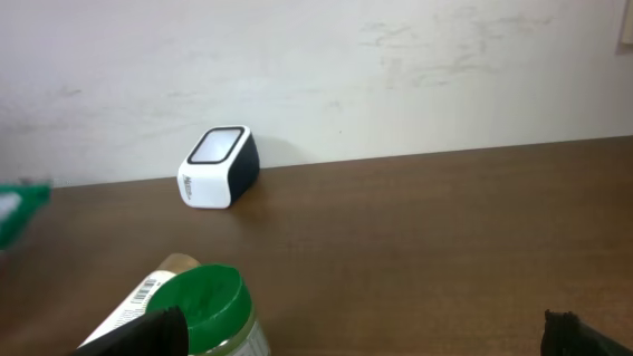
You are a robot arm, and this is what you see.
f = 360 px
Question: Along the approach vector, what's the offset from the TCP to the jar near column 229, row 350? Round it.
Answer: 11 centimeters

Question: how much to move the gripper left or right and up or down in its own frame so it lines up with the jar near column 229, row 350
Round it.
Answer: left 8 centimeters, down 12 centimeters

